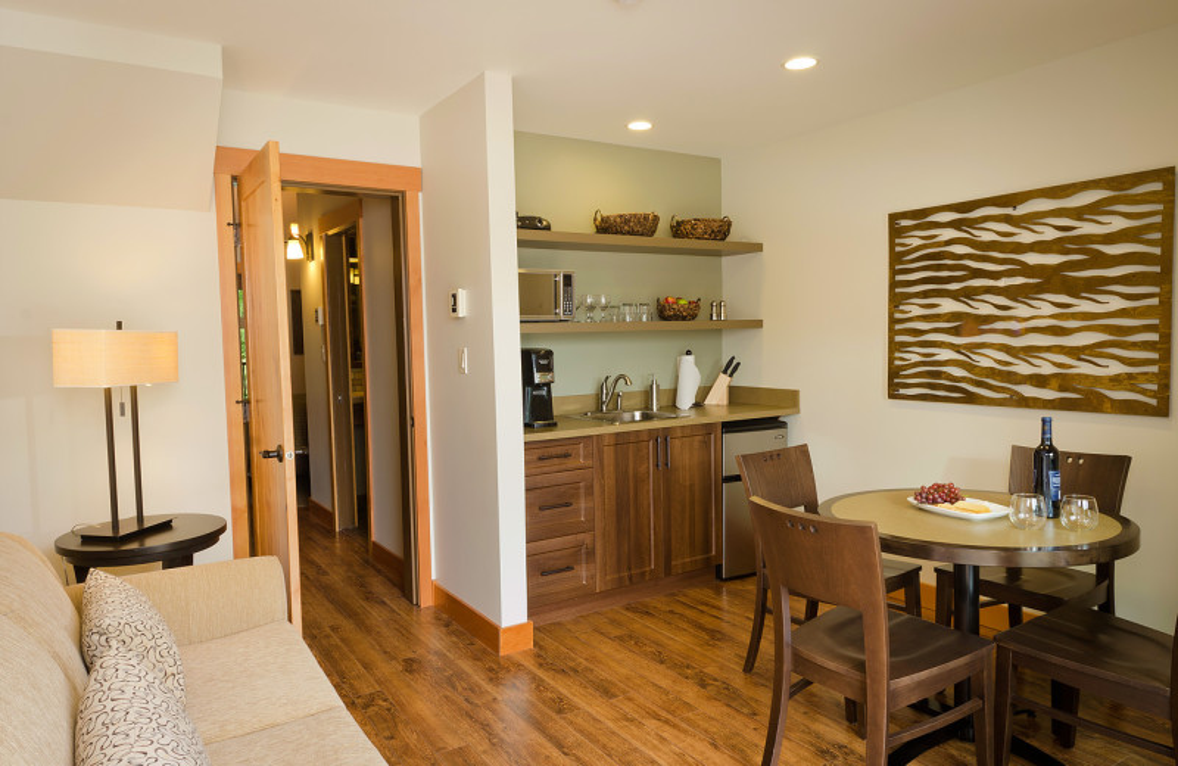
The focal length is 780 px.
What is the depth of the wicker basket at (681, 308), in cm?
453.9
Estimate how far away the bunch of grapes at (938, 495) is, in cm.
265.0
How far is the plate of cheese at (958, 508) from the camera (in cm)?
254.7
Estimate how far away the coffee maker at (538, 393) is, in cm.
390.2
